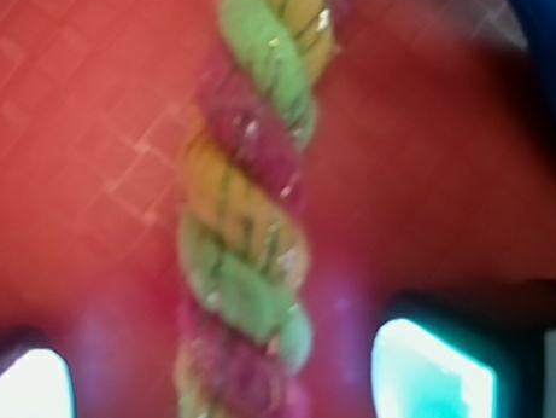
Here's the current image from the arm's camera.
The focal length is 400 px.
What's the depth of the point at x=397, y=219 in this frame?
About 3.3 inches.
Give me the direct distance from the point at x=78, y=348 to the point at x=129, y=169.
About 1.5 inches.
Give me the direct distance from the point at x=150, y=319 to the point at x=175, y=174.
About 1.2 inches.
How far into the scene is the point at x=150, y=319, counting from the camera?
About 3.1 inches.
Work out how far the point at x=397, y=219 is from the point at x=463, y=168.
About 0.7 inches.
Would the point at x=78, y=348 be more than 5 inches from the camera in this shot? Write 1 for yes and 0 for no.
0
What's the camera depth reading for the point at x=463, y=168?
About 3.4 inches.
